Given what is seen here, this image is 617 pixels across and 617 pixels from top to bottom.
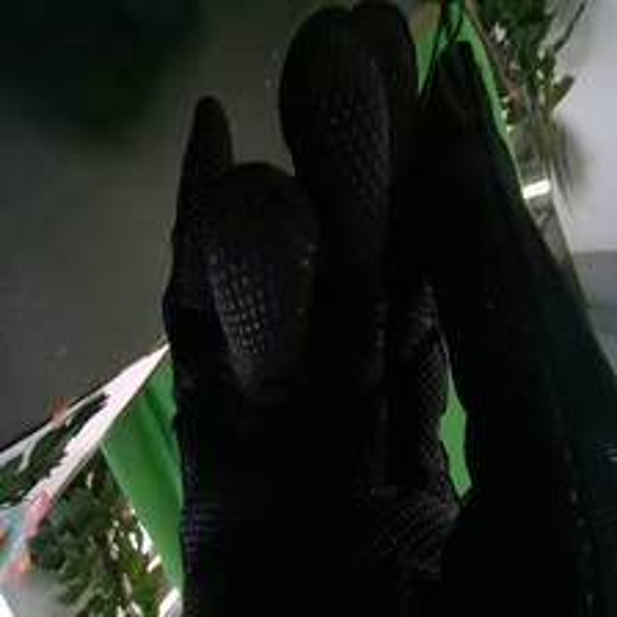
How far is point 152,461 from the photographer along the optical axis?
1384 mm

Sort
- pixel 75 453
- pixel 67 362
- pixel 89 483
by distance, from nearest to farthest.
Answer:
pixel 67 362
pixel 75 453
pixel 89 483

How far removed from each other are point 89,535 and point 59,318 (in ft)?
9.821

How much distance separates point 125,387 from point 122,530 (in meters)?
2.739

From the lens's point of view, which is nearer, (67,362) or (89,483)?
(67,362)

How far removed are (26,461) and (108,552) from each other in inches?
112.66

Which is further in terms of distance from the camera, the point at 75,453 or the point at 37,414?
the point at 75,453

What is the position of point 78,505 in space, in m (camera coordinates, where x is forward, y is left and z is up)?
(2.431, 1.837, -0.883)

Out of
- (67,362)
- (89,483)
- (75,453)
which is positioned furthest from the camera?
(89,483)

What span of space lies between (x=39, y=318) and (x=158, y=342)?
0.644ft

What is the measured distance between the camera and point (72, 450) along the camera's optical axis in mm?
339

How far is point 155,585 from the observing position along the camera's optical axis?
8.436 feet

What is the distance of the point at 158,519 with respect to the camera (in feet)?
4.492

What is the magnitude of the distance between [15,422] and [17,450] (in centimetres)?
3.2

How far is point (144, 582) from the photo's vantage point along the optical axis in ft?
8.360

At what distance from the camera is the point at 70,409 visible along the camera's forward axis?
23.4 centimetres

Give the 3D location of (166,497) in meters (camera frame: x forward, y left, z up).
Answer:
(1.384, 0.647, -0.480)

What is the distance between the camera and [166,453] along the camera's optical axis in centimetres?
139.8

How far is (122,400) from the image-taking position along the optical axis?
0.388 metres

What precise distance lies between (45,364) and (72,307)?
3.3cm

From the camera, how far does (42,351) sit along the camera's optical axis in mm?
158

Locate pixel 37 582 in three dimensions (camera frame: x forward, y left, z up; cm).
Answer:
(232.7, 206.2, -116.8)

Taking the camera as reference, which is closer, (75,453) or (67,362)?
(67,362)
